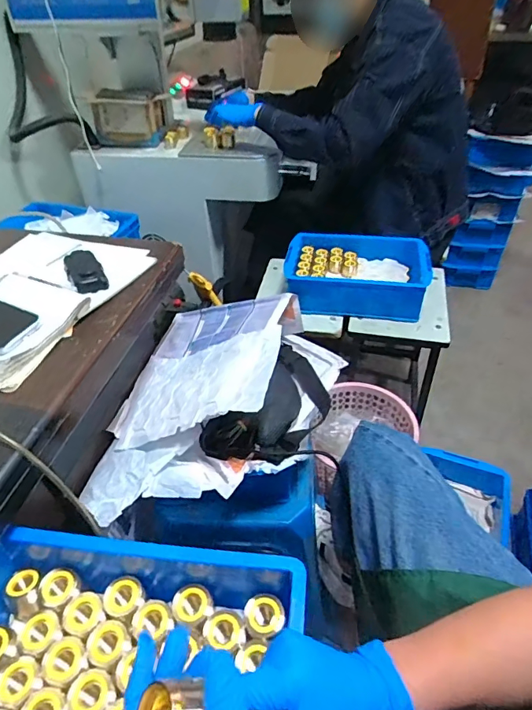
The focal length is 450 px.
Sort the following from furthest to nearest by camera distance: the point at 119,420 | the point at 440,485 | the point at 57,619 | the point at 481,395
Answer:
the point at 481,395
the point at 119,420
the point at 440,485
the point at 57,619

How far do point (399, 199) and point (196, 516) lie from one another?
974 millimetres

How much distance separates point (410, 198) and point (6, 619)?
1.233 metres

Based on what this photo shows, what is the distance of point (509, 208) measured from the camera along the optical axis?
1.619 meters

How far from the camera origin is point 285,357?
84.1 cm

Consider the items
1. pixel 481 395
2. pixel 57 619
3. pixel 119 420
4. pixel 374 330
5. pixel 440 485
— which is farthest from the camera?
pixel 481 395

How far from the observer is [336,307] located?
44.51 inches

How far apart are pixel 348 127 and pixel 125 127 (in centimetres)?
61.2

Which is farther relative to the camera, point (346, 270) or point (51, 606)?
point (346, 270)

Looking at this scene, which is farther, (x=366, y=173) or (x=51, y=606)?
(x=366, y=173)

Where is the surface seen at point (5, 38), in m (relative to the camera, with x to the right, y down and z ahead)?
(-0.649, -0.788, 1.119)

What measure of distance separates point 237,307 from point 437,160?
0.849 meters

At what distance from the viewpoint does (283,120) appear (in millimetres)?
1074

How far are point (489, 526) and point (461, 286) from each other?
104.3 centimetres

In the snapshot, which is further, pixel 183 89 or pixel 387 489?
pixel 183 89

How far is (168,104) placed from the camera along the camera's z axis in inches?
50.77

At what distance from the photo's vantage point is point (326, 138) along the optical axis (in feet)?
3.383

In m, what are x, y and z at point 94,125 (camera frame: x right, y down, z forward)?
(-0.470, -0.627, 1.227)

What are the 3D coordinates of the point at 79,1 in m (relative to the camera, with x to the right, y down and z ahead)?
(-0.462, -0.877, 1.114)

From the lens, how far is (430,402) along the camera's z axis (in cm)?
138.4

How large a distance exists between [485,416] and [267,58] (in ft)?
7.289

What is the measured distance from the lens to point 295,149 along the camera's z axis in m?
1.090

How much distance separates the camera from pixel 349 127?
1.012m
